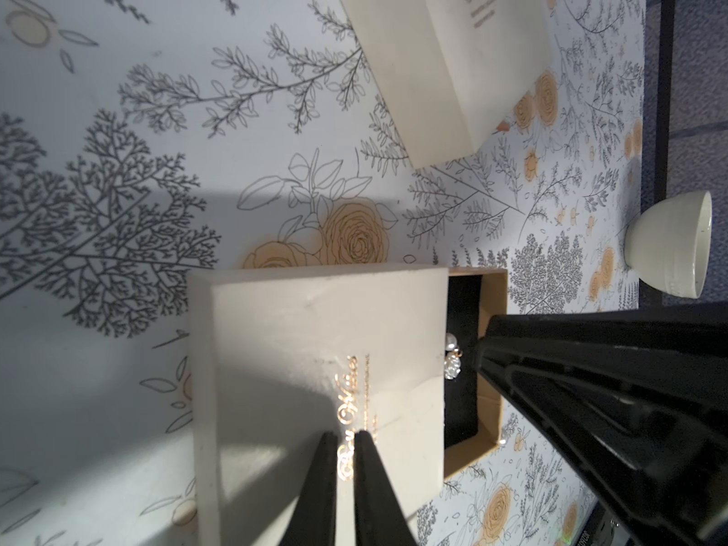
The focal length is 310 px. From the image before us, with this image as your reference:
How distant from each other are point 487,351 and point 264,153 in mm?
119

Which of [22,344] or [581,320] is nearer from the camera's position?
[22,344]

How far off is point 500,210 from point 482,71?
10.5cm

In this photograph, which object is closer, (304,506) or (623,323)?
(304,506)

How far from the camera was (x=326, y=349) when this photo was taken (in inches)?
3.58

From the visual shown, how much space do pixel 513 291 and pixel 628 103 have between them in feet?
1.032

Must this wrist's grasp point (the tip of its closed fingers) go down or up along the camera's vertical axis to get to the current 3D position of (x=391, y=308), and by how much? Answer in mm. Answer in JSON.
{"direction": "up", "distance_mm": 38}

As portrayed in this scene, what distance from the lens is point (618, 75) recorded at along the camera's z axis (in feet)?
1.158

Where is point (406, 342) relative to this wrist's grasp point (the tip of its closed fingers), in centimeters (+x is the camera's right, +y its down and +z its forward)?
(2.3, -2.6, 1.8)

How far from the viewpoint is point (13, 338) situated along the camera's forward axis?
72mm

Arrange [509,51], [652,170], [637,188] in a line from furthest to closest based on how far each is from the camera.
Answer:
[652,170] → [637,188] → [509,51]

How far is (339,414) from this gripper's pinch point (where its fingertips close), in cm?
0.8

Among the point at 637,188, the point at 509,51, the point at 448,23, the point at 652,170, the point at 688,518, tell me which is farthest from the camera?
the point at 652,170

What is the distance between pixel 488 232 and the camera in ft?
0.694

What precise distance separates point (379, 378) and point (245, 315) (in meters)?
0.052

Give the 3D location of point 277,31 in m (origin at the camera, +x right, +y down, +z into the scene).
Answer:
(-0.032, -0.084, 0.110)

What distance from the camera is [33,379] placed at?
0.075 m

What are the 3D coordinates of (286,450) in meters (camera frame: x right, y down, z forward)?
(-0.022, 0.047, 0.085)

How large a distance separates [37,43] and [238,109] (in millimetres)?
51

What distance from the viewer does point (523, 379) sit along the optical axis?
126mm

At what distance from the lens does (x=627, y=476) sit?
10.9 cm

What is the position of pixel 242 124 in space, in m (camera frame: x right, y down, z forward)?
(-0.043, -0.049, 0.105)

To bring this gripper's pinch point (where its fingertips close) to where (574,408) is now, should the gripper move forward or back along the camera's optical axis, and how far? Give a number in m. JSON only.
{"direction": "forward", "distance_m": 0.022}

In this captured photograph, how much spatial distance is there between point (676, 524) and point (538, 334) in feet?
0.194

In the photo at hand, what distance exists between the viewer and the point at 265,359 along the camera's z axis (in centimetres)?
7.9

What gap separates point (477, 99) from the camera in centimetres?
13.0

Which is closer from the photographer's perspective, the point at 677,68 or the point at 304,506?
the point at 304,506
